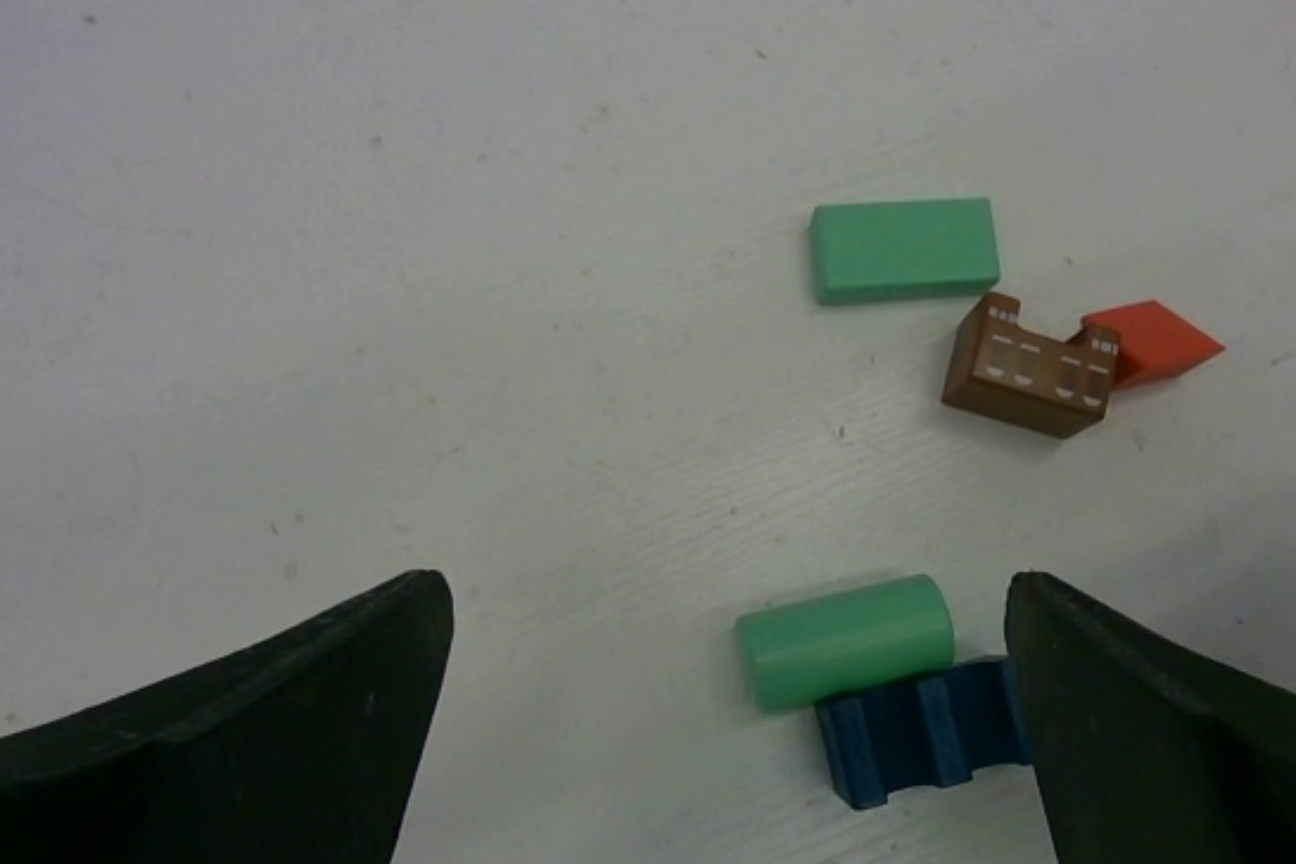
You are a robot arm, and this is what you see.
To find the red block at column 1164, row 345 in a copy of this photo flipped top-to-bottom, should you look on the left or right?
Right
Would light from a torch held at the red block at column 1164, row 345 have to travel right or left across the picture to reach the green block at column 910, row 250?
Left
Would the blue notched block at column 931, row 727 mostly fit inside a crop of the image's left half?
No
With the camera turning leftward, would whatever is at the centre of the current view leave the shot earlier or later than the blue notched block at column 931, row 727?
Later
